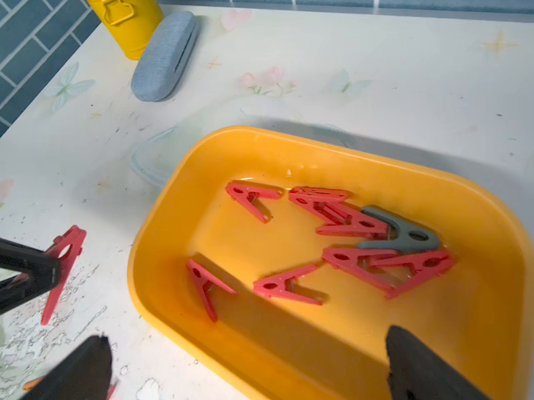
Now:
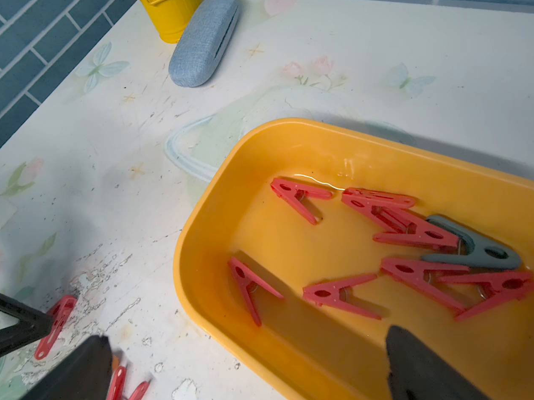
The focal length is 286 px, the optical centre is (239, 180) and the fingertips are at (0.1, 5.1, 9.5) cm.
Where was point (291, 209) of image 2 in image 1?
[244, 210]
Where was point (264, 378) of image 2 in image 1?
[215, 372]
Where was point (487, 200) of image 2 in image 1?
[410, 190]
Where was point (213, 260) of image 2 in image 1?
[171, 264]
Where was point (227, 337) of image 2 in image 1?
[181, 336]
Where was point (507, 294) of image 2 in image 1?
[428, 272]
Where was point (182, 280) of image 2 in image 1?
[135, 284]
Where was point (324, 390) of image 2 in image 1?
[271, 376]
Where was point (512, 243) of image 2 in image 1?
[432, 225]
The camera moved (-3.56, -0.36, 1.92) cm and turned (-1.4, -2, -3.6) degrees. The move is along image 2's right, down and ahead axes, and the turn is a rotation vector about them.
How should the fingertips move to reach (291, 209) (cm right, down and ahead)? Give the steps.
In image 1: (244, 210)
Lens distortion: small
With the camera's turn undone = (244, 210) rotated by (1.4, 2, 3.6) degrees = (252, 204)
Parallax in x = 252 - 291 = -39 px
Pixels from centre = 252 - 239 = 13 px
Depth = (focal length * move right - pixels from centre * move ahead) / parallax = (286 * (-3.56) - 13 * 1.92) / (-39) = (-1018.16 - 24.96) / (-39) = -1043.12 / (-39) = 26.7 cm
Right of the camera = (x - centre x) * depth / focal length = (291 - 239) * 26.7 / 286 = 4.9 cm
Down from the camera = (y - centre y) * depth / focal length = (209 - 180) * 26.7 / 286 = 2.7 cm
Offset = (right, down, depth) - fingertips = (4.9, 2.7, 26.7) - (0.1, 5.1, 9.5) = (4.8, -2.4, 17.2) cm
Between the fingers? no
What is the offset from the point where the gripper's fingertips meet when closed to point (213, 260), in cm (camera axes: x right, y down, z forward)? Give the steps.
In image 1: (171, 264)
Lens distortion: small
With the camera's turn undone = (171, 264) rotated by (1.4, 2, 3.6) degrees = (177, 252)
Parallax in x = 177 - 213 = -36 px
Pixels from centre = 177 - 239 = -62 px
Depth = (focal length * move right - pixels from centre * move ahead) / parallax = (286 * (-3.56) - (-62) * 1.92) / (-36) = (-1018.16 - (-119.04)) / (-36) = -899.12 / (-36) = 25.0 cm
Right of the camera ≈ -2.3 cm
Down from the camera ≈ 6.5 cm
Offset = (right, down, depth) - fingertips = (-2.3, 6.5, 25.0) - (0.1, 5.1, 9.5) = (-2.4, 1.4, 15.5) cm
Between the fingers? no
